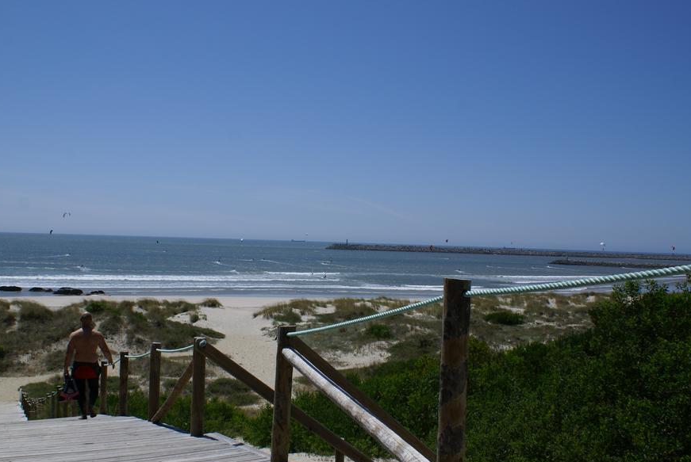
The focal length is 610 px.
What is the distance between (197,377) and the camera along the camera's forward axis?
5964 millimetres

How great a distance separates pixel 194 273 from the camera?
70.0 metres

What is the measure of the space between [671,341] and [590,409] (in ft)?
3.62

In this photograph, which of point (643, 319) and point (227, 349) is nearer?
point (643, 319)

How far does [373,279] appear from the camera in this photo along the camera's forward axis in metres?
72.9

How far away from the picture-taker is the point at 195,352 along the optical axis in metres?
6.09

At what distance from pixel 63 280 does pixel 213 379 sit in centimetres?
4367

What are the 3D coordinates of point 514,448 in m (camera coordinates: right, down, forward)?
(1.64, 2.13, 5.95)

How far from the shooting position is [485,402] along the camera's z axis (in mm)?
8045

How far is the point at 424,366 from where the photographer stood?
38.1ft

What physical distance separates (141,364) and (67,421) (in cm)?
1258

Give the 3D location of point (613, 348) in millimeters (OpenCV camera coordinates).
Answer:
(2737, 1202, 6285)

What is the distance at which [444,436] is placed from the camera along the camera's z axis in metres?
3.02

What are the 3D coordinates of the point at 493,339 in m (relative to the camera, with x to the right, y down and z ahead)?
(5.62, 4.13, 23.25)

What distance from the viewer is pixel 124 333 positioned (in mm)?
23698

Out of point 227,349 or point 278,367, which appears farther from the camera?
point 227,349

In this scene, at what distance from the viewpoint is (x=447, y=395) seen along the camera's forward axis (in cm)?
301

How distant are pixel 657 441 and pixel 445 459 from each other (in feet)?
7.70

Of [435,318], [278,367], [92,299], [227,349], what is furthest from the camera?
[92,299]

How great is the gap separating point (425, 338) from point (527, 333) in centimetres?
517

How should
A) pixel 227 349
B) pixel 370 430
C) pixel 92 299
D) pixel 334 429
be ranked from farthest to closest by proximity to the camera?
1. pixel 92 299
2. pixel 227 349
3. pixel 334 429
4. pixel 370 430

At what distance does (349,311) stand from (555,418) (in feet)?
90.0

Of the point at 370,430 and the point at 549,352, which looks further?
the point at 549,352
